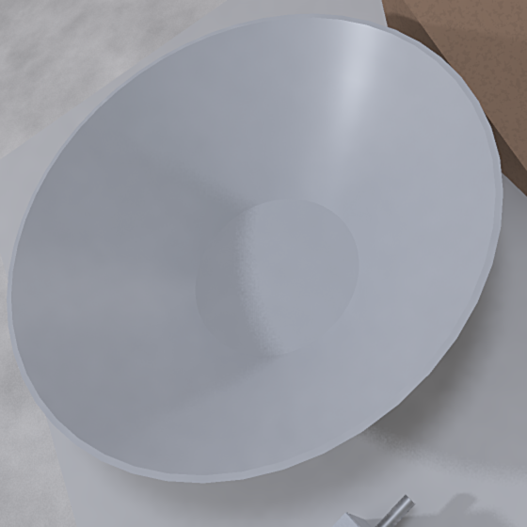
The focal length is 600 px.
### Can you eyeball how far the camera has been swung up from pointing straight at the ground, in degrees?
34 deg

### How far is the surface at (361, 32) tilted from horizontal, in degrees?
50 deg

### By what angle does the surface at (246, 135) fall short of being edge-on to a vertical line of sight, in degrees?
46 deg

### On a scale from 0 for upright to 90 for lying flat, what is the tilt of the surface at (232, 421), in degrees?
44 deg

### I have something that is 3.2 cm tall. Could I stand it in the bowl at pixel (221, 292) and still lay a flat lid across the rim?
yes

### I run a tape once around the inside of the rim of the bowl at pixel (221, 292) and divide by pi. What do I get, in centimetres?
23.2 cm

